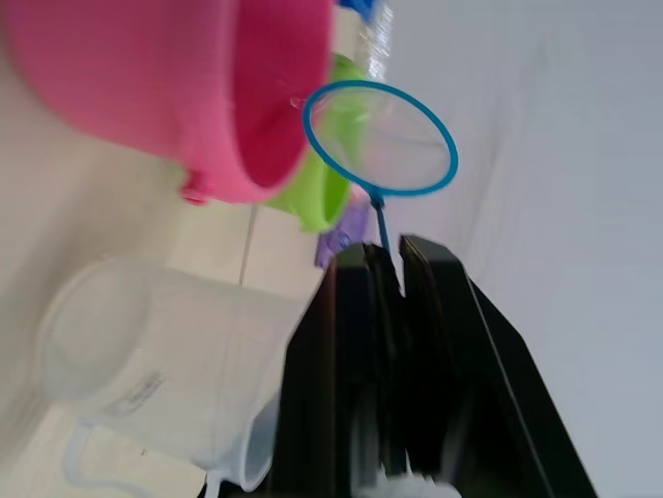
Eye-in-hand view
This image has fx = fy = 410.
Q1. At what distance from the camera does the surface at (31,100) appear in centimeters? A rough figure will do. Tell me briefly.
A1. Approximately 14 centimeters.

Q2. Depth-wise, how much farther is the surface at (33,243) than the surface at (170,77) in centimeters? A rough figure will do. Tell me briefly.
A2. 5 centimeters.

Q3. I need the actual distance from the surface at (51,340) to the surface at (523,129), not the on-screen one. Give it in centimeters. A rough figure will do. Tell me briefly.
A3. The distance is about 69 centimeters.

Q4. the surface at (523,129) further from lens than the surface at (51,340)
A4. Yes.

